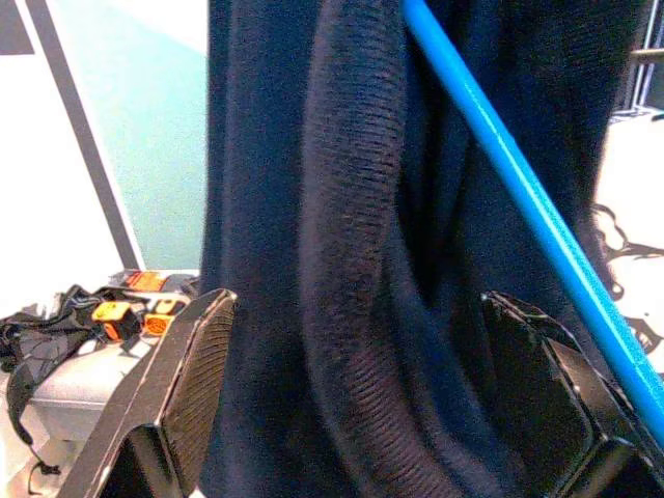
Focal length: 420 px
Say how far the spot at (532,182) is from the spot at (63,382). In cm, please. Answer in JSON. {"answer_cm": 102.8}
Now find how far the spot at (119,231) is from the spot at (134,260). In cm, please. Answer in JSON. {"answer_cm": 8.9}
Along the viewing direction, how far away is the spot at (119,231), in cm? Answer in JSON. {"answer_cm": 110.5}
How far is the spot at (127,392) from where the picture was taken, in cm? Answer in JSON. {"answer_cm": 7.2}
Check which of the spot at (134,260) and the spot at (170,338) is farther from the camera. Answer in JSON. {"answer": "spot at (134,260)"}
If I'm looking through this camera, how far away is the spot at (59,351), in cm? Answer in JSON. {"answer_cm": 88.7}
Checking: how far is the spot at (63,382) from my camera right now, in cm? Answer in JSON. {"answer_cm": 86.7}
